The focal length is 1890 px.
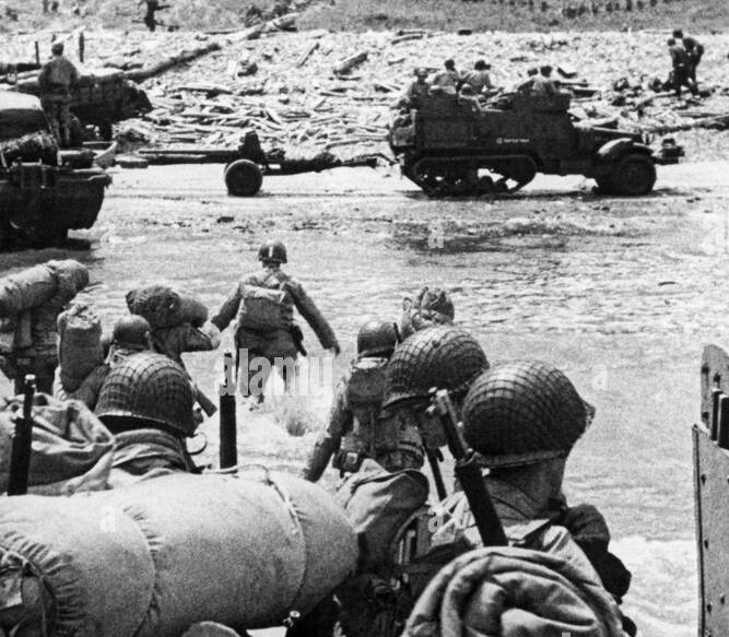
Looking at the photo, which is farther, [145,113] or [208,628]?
[145,113]

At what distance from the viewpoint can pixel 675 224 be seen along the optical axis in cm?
2329

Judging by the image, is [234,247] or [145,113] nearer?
[234,247]

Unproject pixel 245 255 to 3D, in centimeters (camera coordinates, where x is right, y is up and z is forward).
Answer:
(-130, 69, 2060)

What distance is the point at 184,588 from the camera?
14.7 ft

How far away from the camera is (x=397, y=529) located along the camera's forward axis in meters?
5.54

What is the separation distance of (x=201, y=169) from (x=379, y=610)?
23.9 meters

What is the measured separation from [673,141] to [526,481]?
25.3m

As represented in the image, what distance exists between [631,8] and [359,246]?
111 ft

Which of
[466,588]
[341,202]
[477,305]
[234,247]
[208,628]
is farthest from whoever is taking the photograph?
[341,202]

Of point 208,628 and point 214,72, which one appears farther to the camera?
point 214,72

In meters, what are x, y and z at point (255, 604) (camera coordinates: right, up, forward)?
(-0.27, -0.71, 4.68)

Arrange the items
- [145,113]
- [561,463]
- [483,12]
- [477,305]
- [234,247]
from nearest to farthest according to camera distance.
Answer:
[561,463], [477,305], [234,247], [145,113], [483,12]

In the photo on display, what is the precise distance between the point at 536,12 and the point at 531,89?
26248 mm

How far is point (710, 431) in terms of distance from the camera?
6.75 meters

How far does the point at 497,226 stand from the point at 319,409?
38.2 ft

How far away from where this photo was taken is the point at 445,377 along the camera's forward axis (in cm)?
623

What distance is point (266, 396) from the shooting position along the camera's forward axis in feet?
38.1

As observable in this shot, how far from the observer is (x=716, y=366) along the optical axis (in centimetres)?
679

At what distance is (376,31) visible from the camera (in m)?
44.4

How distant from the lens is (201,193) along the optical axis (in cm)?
2646

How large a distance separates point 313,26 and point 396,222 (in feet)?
73.2

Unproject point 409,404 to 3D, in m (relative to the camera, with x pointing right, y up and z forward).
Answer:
(0.15, -0.29, 6.27)
